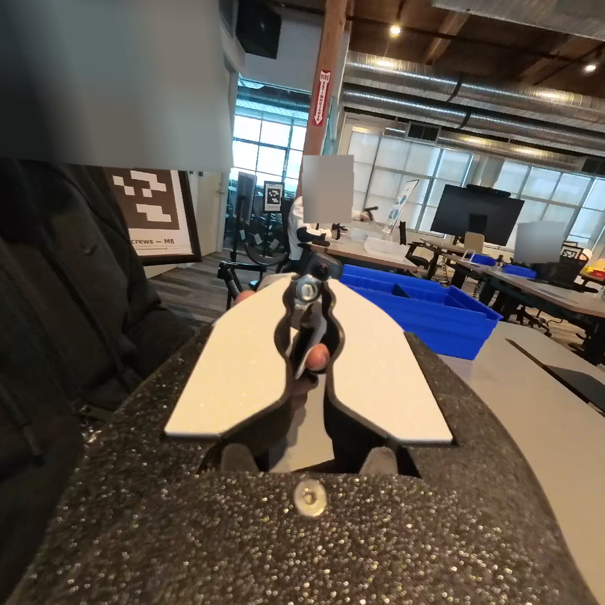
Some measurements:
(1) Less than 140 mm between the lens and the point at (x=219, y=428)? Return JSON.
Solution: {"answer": true}
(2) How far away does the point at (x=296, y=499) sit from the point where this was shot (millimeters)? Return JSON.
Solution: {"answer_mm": 51}
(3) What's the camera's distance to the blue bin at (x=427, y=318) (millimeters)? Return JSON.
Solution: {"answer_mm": 520}
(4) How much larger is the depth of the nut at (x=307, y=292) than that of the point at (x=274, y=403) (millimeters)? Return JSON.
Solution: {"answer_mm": 64}
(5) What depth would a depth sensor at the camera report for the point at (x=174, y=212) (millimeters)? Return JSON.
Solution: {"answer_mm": 727}
